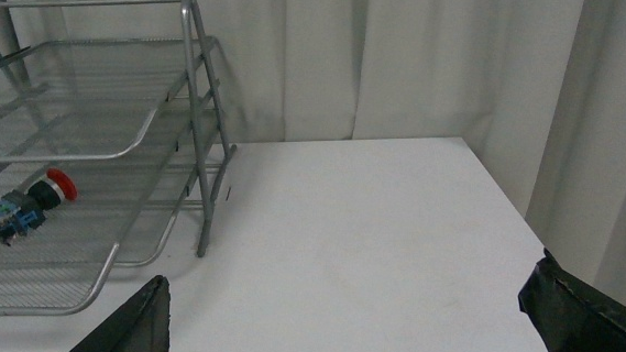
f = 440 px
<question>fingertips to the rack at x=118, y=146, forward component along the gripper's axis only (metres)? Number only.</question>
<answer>0.278</answer>
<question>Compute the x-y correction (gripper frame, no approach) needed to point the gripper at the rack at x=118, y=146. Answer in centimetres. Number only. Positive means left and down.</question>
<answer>(16.8, 10.2)</answer>
